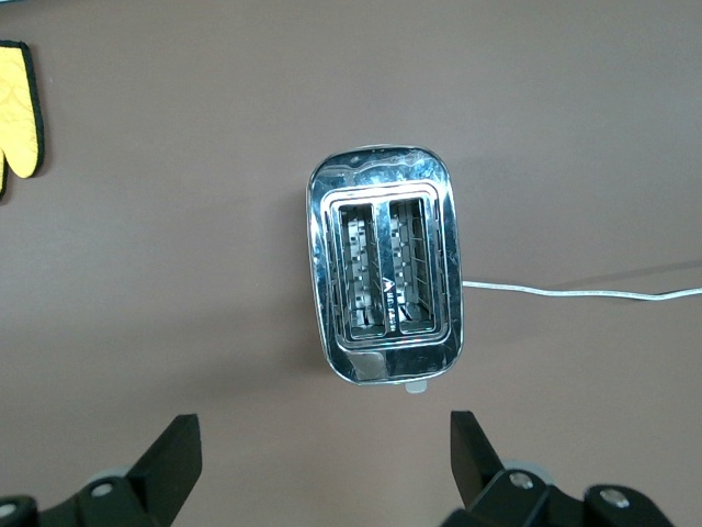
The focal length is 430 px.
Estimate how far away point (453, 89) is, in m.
0.600
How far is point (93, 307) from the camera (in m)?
0.619
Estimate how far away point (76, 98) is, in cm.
59.7
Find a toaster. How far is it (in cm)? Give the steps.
Position in the image: (384, 265)
Edge pixels: (372, 146), (398, 383)
Span in the image = √((398 - 372)² + (383 - 146)²) = 238 px
Physical span ≈ 24.5 cm
Depth = focal length × physical span / span in the image = 430 × 24.5 / 238 = 44.3 cm
